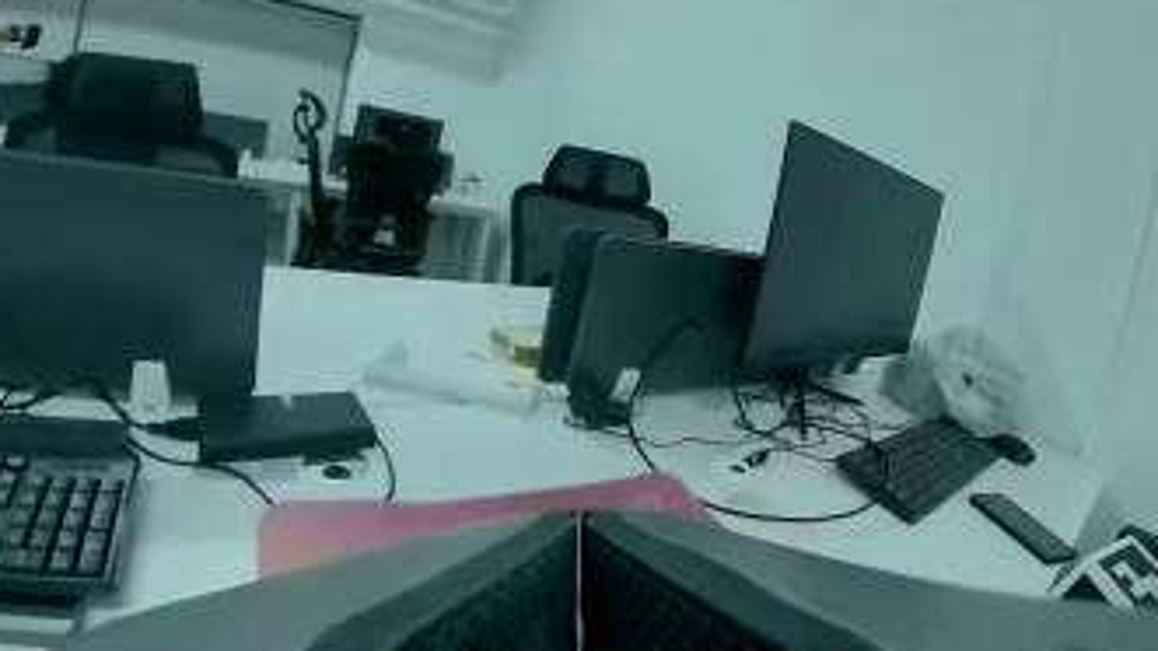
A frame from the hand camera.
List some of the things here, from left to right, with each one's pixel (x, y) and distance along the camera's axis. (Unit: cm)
- black office chair: [99, 106]; 85.4 cm
- black computer monitor: [250, 138]; 283.2 cm
- black office chair: [383, 222]; 262.0 cm
- black computer monitor: [393, 127]; 247.9 cm
- black office chair: [582, 187]; 173.4 cm
- black computer monitor: [673, 316]; 78.8 cm
- black computer monitor: [851, 243]; 81.8 cm
- black keyboard: [914, 470]; 67.0 cm
- clear plastic bag: [963, 376]; 93.2 cm

